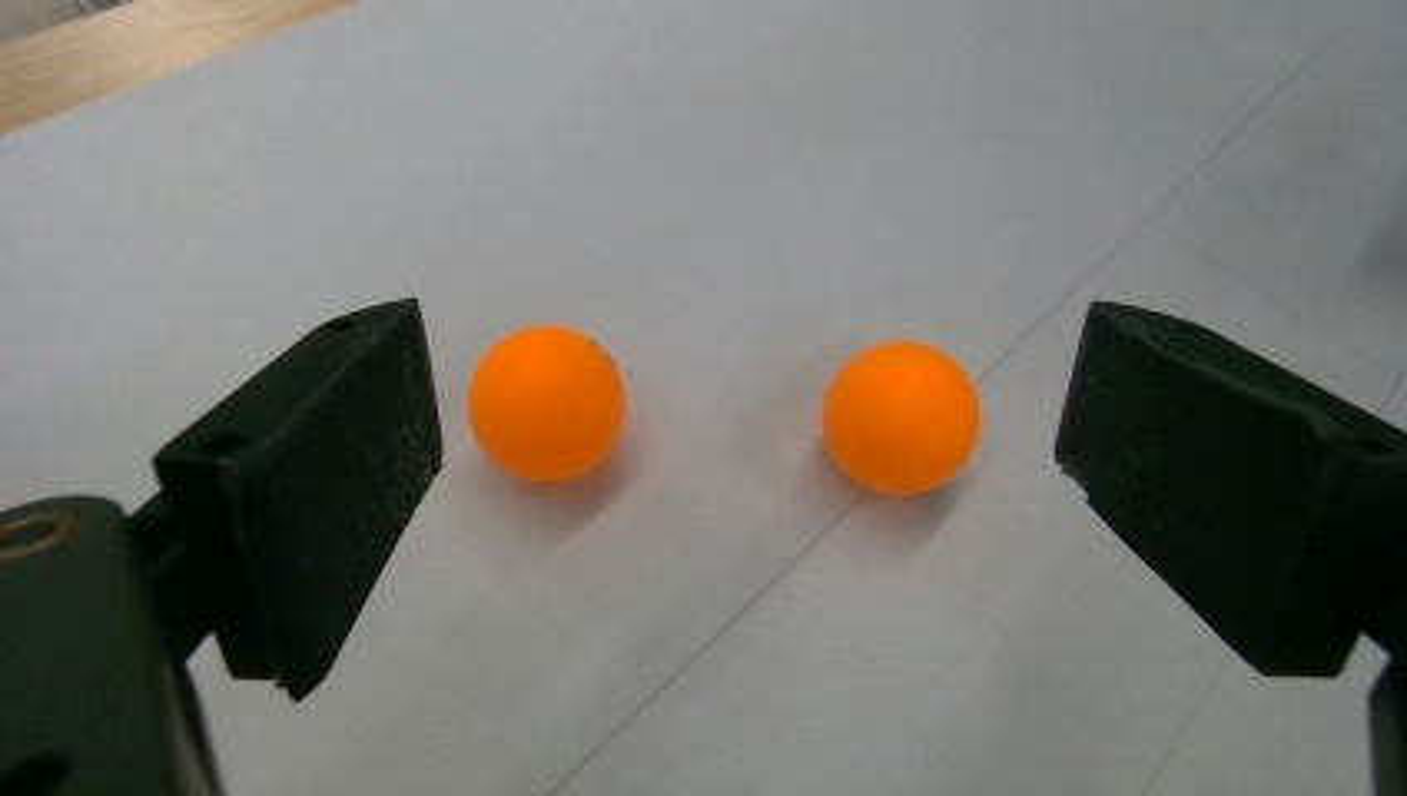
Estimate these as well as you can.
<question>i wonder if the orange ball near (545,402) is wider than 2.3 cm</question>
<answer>yep</answer>
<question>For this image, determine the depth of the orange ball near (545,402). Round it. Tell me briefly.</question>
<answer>About 17 cm from the camera.</answer>
